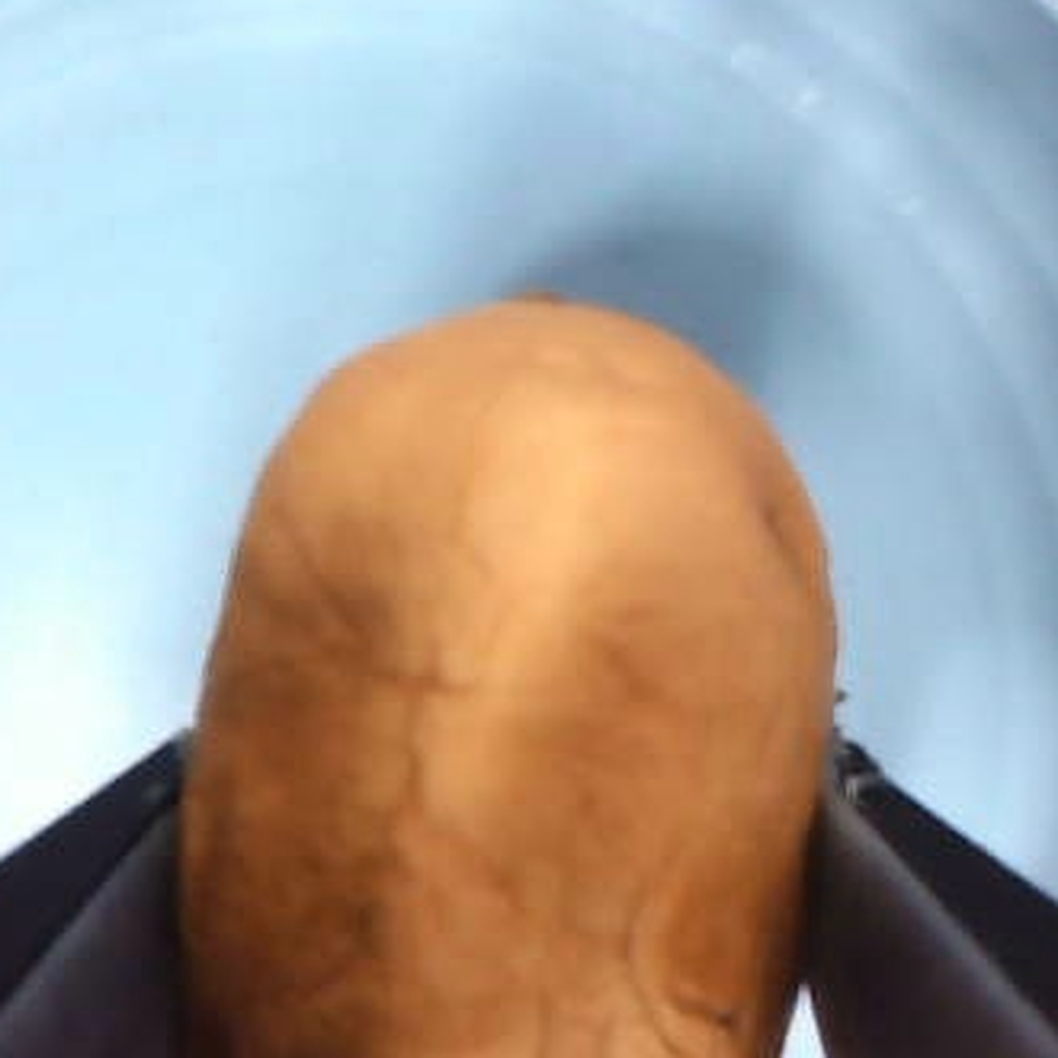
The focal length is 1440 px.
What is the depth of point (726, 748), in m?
0.10
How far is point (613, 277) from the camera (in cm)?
15.0
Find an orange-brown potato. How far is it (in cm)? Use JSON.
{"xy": [514, 722], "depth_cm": 9.9}
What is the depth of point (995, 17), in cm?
13.2
